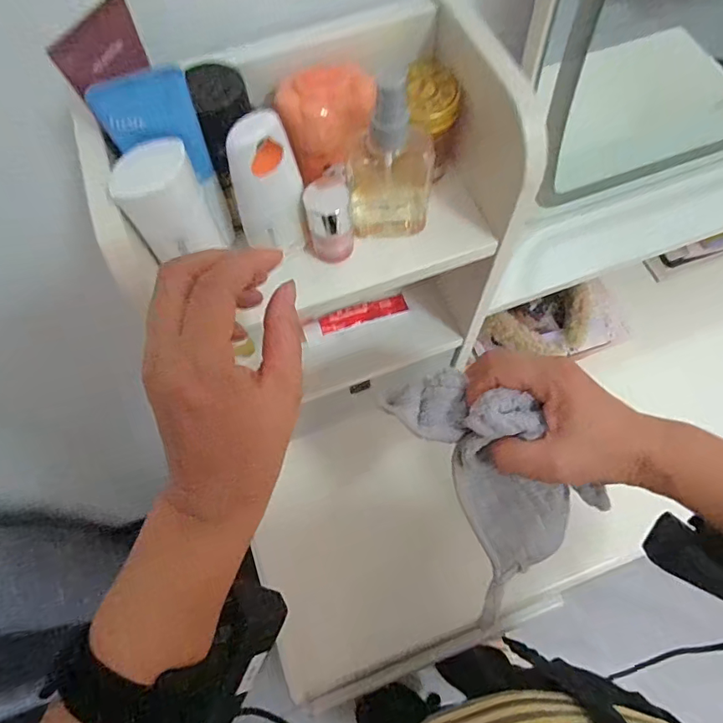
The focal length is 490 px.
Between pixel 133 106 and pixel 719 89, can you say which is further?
pixel 719 89

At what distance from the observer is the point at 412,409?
1.017 ft

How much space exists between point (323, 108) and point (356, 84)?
0.095 ft

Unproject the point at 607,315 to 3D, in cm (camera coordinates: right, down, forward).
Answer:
(31.1, -5.8, 62.1)

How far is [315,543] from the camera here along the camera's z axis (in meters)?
0.584

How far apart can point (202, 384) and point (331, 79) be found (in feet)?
0.687

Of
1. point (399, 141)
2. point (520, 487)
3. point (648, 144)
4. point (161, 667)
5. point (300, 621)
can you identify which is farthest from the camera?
point (648, 144)

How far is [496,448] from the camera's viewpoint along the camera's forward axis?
305 millimetres

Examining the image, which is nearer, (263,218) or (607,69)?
(263,218)

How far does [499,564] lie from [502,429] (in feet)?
0.319

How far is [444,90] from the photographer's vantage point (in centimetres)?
31.9

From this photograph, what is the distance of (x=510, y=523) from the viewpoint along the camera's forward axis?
0.318 m

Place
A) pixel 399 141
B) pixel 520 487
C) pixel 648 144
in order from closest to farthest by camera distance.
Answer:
1. pixel 399 141
2. pixel 520 487
3. pixel 648 144

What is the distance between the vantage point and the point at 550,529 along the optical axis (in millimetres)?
313

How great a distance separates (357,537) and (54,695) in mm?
425

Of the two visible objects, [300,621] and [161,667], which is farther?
[300,621]

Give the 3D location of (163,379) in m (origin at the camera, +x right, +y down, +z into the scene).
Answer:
(-0.085, 0.008, 0.211)

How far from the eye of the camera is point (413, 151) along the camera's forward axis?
325mm

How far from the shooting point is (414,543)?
629 mm

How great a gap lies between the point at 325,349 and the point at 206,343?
0.292 meters

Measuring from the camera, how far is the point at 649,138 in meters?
0.866

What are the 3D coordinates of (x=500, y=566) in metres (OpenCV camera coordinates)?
(0.091, 0.133, 0.320)

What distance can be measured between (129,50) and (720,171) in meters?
0.689
